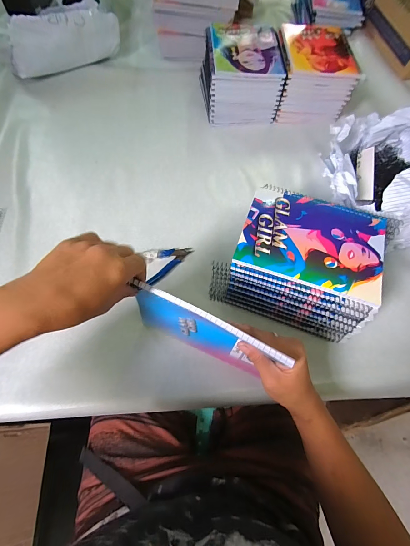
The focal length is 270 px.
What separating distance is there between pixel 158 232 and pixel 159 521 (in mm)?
403

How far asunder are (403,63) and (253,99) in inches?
20.76

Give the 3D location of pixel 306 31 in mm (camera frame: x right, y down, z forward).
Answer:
(241, -575, 635)

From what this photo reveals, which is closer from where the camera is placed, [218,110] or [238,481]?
[238,481]

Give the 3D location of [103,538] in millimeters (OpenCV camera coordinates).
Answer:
(-87, 229, 230)

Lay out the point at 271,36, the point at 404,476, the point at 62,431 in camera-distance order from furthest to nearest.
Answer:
1. the point at 404,476
2. the point at 62,431
3. the point at 271,36

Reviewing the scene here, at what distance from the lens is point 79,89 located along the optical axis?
682mm

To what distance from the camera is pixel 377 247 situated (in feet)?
1.240

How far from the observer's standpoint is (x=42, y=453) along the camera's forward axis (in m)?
0.519

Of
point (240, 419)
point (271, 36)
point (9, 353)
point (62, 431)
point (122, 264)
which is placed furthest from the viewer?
point (62, 431)

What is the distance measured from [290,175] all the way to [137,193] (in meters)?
0.329

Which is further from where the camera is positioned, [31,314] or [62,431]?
[62,431]

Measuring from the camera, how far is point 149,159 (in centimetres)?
58.9

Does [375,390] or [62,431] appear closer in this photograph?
[375,390]

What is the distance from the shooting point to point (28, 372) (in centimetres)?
38.2

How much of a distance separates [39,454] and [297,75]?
92.6 cm

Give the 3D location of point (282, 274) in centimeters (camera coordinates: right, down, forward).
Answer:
(10.3, 0.2, 35.5)

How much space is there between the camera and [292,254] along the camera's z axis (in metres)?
0.366

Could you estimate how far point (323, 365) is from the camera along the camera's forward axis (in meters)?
0.410

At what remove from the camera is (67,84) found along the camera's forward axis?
68.0 cm

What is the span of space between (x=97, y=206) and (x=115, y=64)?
481 millimetres

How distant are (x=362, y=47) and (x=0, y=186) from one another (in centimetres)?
107.2

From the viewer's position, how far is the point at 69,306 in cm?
21.8
